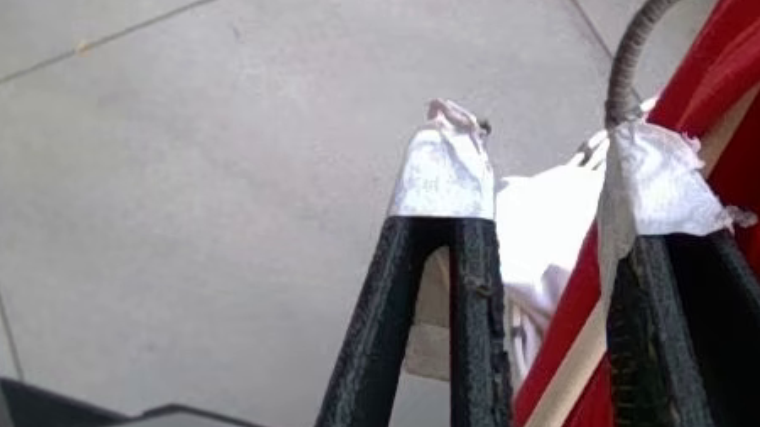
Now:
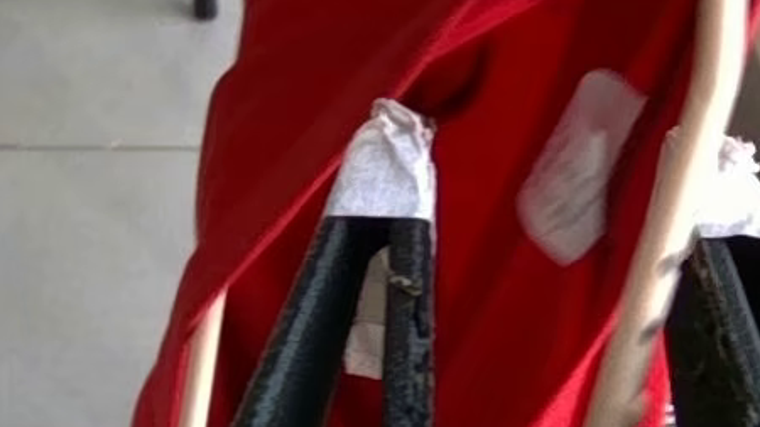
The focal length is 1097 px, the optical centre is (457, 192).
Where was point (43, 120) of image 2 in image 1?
[8, 48]
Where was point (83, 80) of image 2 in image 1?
out of view
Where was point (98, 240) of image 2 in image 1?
[106, 140]
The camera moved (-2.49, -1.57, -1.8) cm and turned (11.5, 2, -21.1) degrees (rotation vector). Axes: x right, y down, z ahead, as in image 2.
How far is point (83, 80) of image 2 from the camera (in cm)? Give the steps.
Same point in image 1: out of view, so can't triangulate
Depth ≈ 121.4 cm
